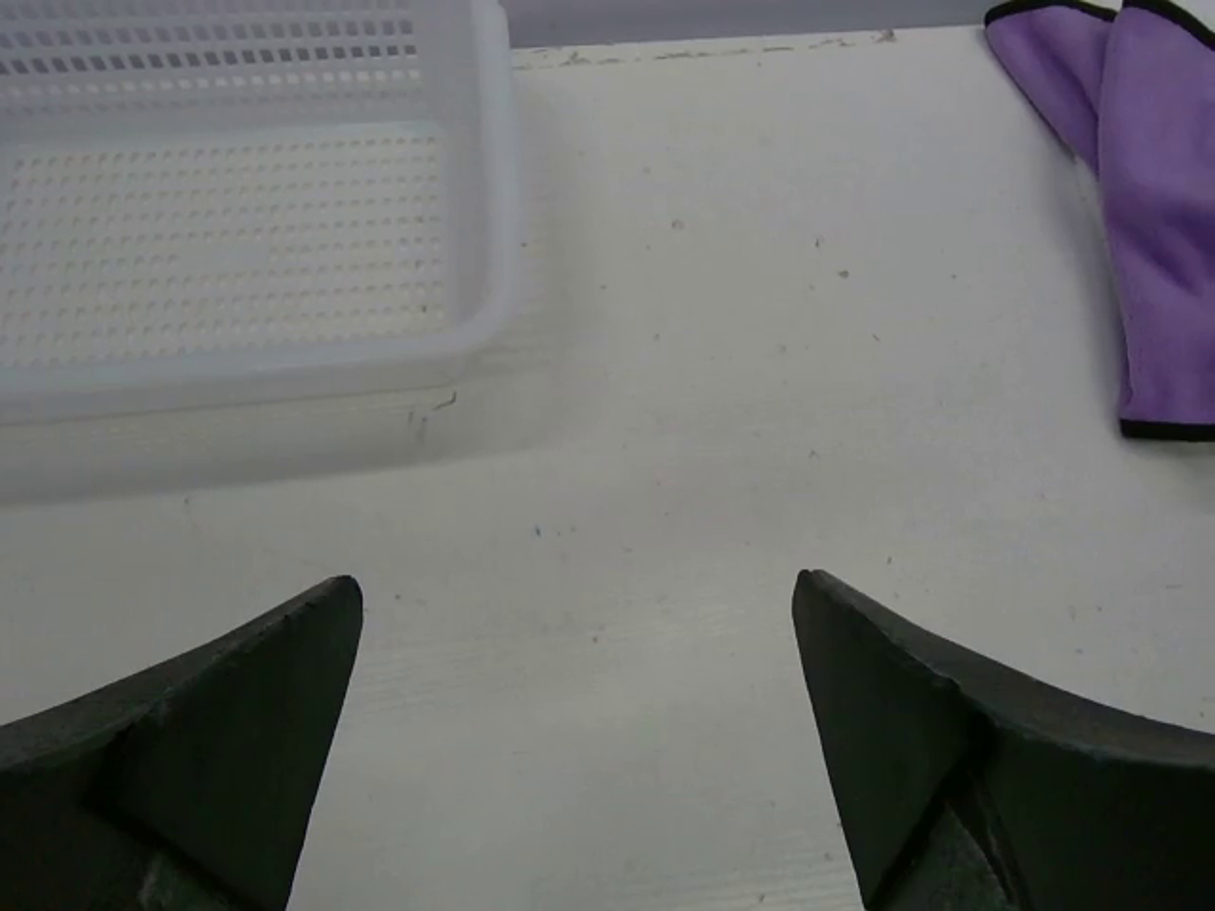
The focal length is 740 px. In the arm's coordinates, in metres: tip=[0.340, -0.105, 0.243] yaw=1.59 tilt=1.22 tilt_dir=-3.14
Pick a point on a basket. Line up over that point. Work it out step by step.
Basket: pixel (259, 194)
Where the gripper would land: (578, 686)
Gap right in the image ≈ -0.202 m
Gap up in the image ≈ 0.292 m
Image right, in the arm's axes = (cos(yaw), sin(yaw)) = (cos(1.59), sin(1.59)) = (-0.019, 1.000)
Image up, in the arm's axes = (-sin(yaw), cos(yaw)) = (-1.000, -0.019)
Move = gap right × image right + gap up × image up = -0.202 × (-0.019, 1.000) + 0.292 × (-1.000, -0.019) = (-0.288, -0.208) m
Goal = tip + move = (0.340, -0.105) + (-0.288, -0.208) = (0.052, -0.313) m
Length of the move = √((-0.288)² + (-0.208)²) = 0.355 m
Lined up already (within 0.02 m)? 0.355 ≥ 0.02, so no
